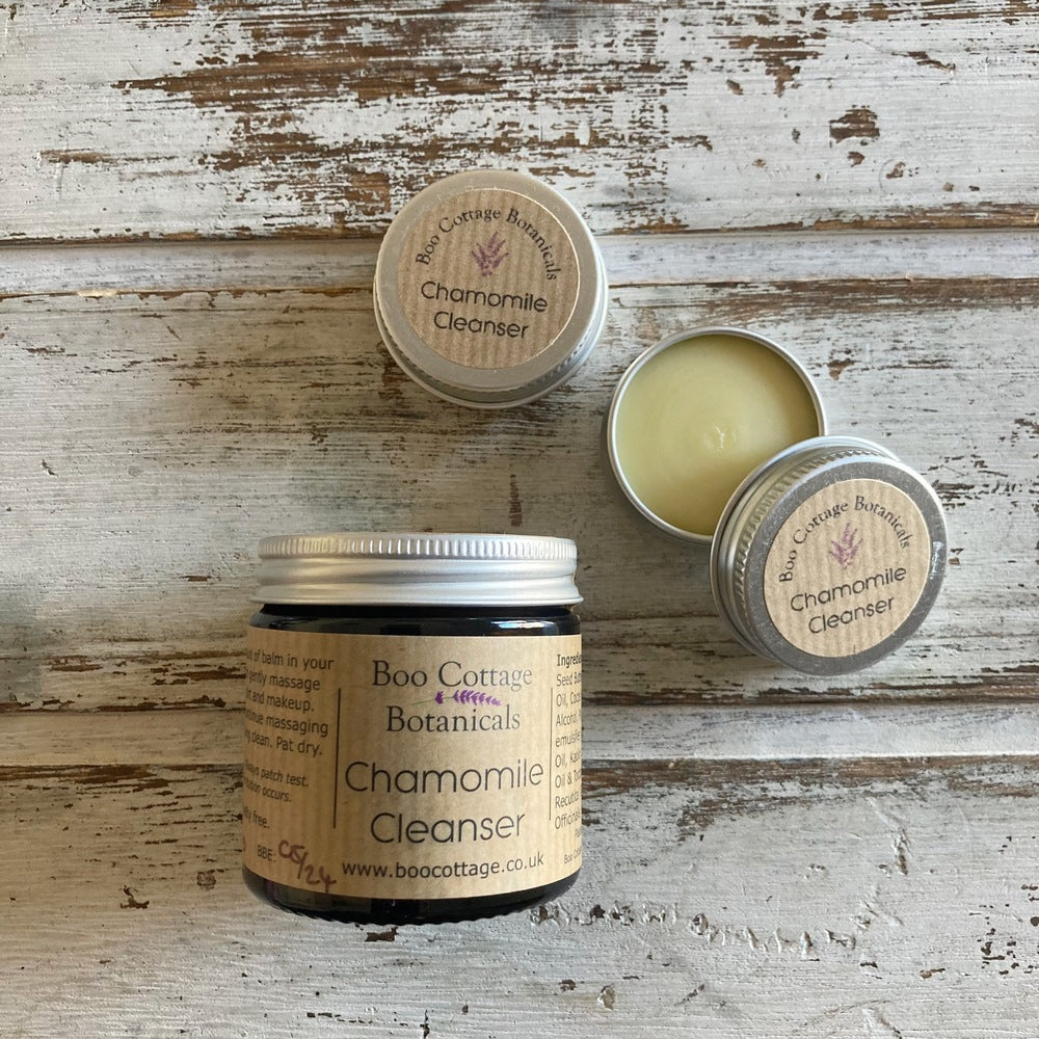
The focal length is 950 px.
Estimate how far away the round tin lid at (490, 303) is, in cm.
16.2
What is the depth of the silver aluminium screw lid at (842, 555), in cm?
15.8
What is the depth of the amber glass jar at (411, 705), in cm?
13.7
